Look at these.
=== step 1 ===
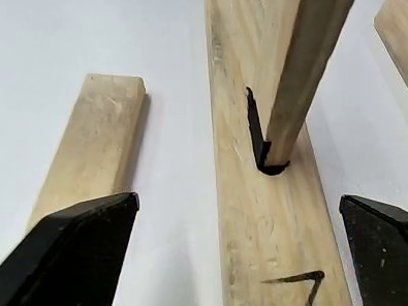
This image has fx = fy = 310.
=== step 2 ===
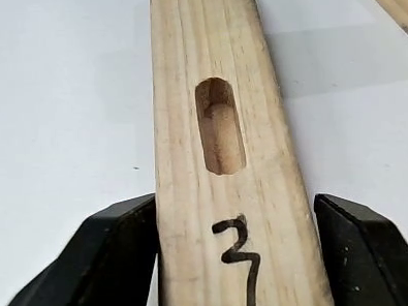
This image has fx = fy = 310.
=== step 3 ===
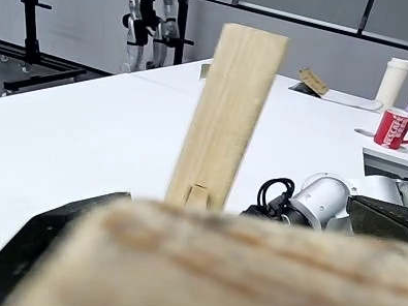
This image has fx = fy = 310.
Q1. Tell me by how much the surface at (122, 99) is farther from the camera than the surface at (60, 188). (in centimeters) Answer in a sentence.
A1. Relative to the surface at (60, 188), the surface at (122, 99) is further back by 34.0cm.

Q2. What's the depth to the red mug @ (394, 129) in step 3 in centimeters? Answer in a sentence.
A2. Looking through the camera, the red mug @ (394, 129) in step 3 is about 73.4cm away.

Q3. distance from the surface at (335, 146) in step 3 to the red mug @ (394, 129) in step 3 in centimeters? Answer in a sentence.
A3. The actual distance between the surface at (335, 146) in step 3 and the red mug @ (394, 129) in step 3 is close to 16.3cm.

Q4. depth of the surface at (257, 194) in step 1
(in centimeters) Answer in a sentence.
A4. The surface at (257, 194) in step 1 is at a depth of 10.8cm.

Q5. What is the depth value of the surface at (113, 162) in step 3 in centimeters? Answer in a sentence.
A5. The surface at (113, 162) in step 3 appears at a camera distance of 50.3cm.

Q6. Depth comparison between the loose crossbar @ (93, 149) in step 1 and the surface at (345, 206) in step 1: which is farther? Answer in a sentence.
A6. Between the loose crossbar @ (93, 149) in step 1 and the surface at (345, 206) in step 1, the more distant from the lens is the loose crossbar @ (93, 149) in step 1.

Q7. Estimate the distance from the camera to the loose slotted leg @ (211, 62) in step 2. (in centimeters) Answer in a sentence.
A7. The distance from the camera to the loose slotted leg @ (211, 62) in step 2 comes out to 11.2cm.

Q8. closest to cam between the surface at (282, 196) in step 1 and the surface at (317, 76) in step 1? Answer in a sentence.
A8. The nearer to the camera, of the surface at (282, 196) in step 1 and the surface at (317, 76) in step 1, is the surface at (317, 76) in step 1.

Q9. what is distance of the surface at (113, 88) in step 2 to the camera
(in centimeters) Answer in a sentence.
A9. From where the picture was taken, the surface at (113, 88) in step 2 is about 16.5cm away.

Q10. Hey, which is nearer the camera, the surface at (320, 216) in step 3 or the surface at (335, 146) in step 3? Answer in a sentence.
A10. Looking at the surface at (320, 216) in step 3 and the surface at (335, 146) in step 3, what sits nearer the lens is the surface at (320, 216) in step 3.

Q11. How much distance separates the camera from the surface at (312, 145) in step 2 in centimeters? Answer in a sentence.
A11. Seen from the camera, the surface at (312, 145) in step 2 lies at a depth of 13.3cm.

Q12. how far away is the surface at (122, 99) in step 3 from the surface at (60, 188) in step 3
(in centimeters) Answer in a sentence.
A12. The straight-line distance between the surface at (60, 188) in step 3 and the surface at (122, 99) in step 3 is 37.8cm.

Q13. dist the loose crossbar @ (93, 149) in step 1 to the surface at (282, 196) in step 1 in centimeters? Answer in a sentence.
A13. The estimated distance from the surface at (282, 196) in step 1 to the loose crossbar @ (93, 149) in step 1 is 7.5cm.

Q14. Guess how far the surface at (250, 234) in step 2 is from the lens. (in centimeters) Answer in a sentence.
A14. The camera is separated from the surface at (250, 234) in step 2 by 7.8cm.

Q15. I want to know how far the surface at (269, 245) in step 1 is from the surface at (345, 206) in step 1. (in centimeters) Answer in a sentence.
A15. The distance separating the surface at (269, 245) in step 1 and the surface at (345, 206) in step 1 is roughly 2.7cm.

